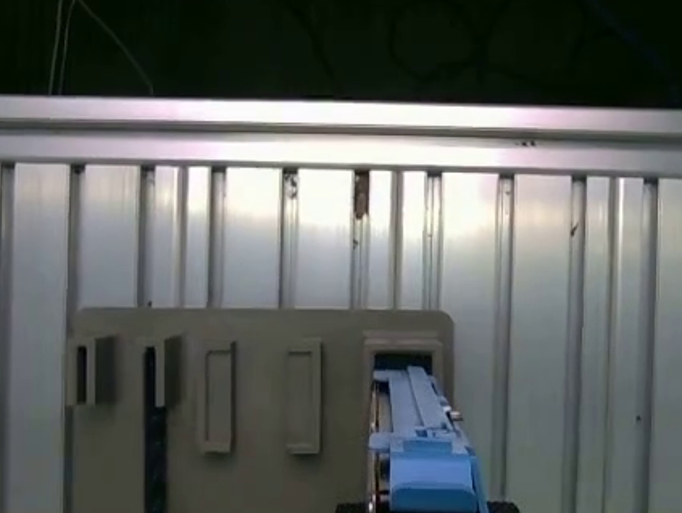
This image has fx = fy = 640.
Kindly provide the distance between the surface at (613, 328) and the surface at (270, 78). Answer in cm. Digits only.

98.6

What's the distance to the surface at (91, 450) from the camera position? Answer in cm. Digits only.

35.3

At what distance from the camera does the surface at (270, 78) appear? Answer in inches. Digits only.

47.8

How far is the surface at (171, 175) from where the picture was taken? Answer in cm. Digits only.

36.5

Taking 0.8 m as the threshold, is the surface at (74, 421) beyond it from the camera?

no

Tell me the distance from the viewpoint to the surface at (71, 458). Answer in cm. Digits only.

36.4

